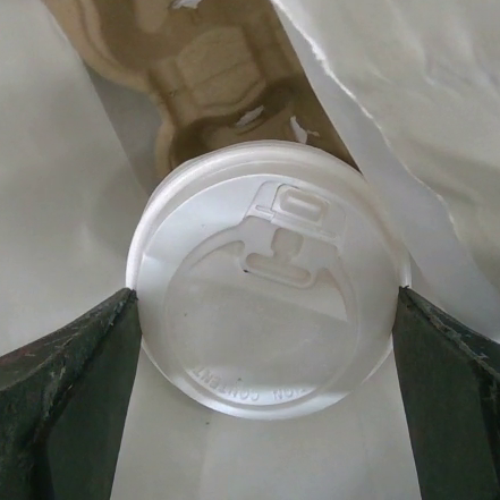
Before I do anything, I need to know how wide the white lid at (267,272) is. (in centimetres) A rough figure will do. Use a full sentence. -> The white lid at (267,272) has a width of 8 cm.
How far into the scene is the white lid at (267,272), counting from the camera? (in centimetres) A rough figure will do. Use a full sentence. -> The photo places the white lid at (267,272) at a depth of 14 cm.
